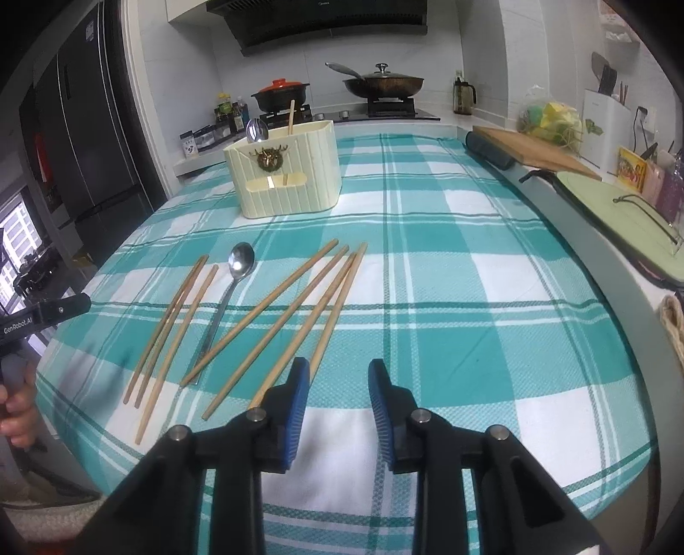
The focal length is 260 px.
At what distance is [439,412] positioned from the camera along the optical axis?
0.512 ft

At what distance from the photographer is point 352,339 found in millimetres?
213

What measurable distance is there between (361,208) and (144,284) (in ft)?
1.16

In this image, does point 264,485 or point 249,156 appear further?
point 249,156

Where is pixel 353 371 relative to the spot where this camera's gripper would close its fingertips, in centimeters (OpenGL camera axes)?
(1.1, -2.0, -6.2)

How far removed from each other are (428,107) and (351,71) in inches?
24.69

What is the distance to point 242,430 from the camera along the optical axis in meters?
0.07

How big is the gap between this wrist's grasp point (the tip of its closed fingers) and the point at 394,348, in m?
0.08

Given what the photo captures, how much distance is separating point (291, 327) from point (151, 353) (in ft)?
0.53

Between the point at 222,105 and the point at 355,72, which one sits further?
the point at 222,105

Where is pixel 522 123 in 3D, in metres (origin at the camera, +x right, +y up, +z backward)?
(0.644, 0.599, -0.591)

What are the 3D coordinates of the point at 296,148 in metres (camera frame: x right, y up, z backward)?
(-0.056, 0.199, -0.314)

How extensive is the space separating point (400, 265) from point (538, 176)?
0.954 ft

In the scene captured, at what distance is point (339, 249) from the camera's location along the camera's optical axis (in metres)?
0.31

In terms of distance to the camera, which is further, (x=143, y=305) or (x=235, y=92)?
(x=235, y=92)

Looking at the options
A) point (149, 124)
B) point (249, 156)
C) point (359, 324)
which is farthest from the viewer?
point (149, 124)

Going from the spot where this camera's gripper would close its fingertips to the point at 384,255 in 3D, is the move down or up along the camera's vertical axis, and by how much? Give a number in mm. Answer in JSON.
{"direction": "up", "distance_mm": 81}

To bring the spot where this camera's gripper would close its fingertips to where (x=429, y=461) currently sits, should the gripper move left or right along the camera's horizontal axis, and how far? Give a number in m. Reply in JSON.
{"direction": "right", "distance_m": 0.022}

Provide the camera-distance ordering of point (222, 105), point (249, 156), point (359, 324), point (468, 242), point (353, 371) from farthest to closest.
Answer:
1. point (222, 105)
2. point (249, 156)
3. point (468, 242)
4. point (359, 324)
5. point (353, 371)

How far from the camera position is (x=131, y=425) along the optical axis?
0.16m

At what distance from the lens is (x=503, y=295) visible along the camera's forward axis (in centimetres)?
21.9

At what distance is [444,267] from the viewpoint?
25.9 centimetres

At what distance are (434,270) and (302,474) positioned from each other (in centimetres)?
22.1

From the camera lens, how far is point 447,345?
19.4 centimetres

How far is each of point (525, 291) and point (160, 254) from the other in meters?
0.53

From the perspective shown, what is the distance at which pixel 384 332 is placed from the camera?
0.21m

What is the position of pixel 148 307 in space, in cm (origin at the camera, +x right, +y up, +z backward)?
(-24.9, -1.6, -28.1)
